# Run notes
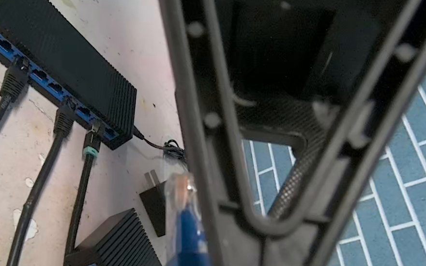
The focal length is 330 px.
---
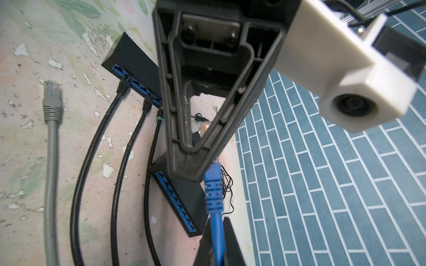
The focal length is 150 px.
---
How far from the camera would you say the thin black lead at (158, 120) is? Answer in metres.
about 0.279 metres

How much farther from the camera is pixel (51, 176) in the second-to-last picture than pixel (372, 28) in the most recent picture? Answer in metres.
0.166 metres

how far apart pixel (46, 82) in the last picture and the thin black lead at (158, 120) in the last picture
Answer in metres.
about 0.143 metres

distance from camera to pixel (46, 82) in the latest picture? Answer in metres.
about 0.158 metres

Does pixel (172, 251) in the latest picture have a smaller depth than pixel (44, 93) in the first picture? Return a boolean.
true

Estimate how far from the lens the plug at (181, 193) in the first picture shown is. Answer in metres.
about 0.084 metres

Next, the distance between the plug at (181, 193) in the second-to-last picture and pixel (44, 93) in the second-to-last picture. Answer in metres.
about 0.236 metres

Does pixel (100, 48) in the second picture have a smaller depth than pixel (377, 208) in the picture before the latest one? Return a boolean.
true

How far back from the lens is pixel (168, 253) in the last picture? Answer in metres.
about 0.230 metres

